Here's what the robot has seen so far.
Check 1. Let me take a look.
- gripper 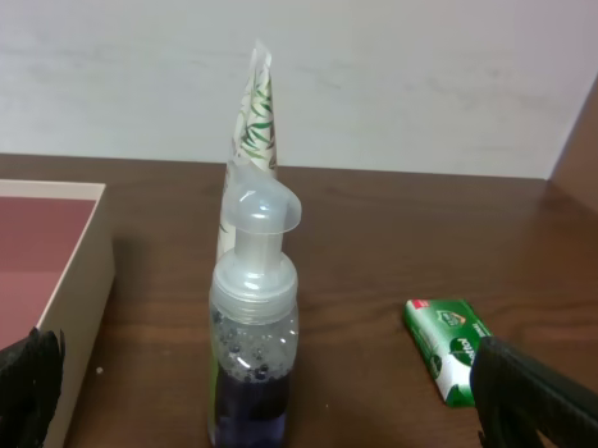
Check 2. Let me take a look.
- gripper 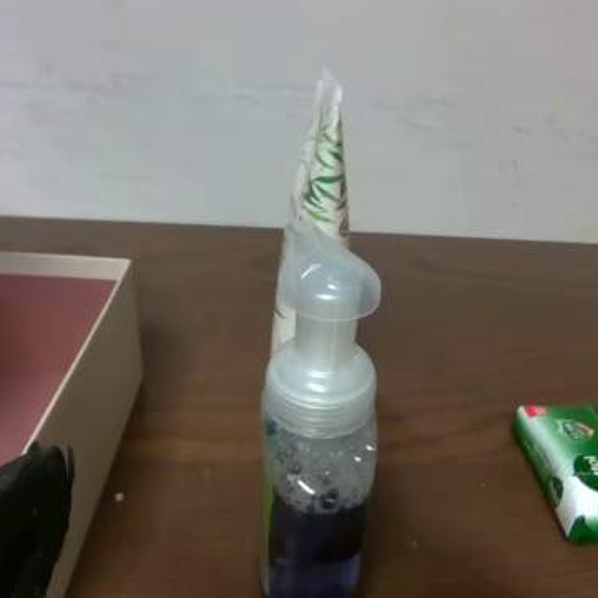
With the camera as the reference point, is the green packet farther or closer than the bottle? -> Farther
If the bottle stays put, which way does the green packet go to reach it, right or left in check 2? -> Left
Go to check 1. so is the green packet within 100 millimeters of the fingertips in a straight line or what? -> No
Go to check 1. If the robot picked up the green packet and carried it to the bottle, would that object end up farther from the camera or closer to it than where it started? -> Closer
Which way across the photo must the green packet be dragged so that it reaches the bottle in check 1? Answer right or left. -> Left
